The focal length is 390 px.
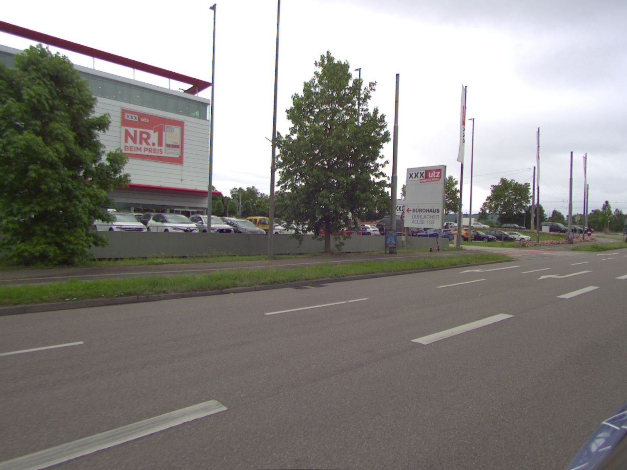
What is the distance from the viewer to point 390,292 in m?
9.96

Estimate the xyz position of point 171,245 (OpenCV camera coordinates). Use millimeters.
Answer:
(-7619, 527, 20608)

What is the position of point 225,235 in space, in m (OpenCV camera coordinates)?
(-5.19, 0.03, 22.77)

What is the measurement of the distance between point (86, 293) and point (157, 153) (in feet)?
228

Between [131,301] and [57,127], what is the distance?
5.93m

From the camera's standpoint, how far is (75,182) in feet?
39.4

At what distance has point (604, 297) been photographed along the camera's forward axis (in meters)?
9.21

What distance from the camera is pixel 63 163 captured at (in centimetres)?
1155

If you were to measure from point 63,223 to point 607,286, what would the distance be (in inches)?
649

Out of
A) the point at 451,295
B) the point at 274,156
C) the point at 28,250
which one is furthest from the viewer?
the point at 274,156

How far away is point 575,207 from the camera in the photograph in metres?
43.3

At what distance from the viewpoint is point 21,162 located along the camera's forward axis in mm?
10459

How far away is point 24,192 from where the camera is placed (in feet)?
40.8

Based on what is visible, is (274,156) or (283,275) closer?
(283,275)

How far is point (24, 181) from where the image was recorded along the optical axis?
1064 centimetres

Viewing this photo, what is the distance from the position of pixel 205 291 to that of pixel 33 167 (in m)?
5.78

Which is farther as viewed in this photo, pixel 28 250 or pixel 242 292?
pixel 28 250

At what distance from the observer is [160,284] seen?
9105 millimetres

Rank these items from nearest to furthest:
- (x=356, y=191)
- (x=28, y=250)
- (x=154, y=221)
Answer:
1. (x=28, y=250)
2. (x=356, y=191)
3. (x=154, y=221)

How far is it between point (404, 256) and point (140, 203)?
6205 cm

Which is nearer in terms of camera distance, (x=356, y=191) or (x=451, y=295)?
(x=451, y=295)

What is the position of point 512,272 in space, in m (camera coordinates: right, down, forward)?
(7.57, 1.35, 15.04)

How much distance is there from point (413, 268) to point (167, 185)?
66394mm
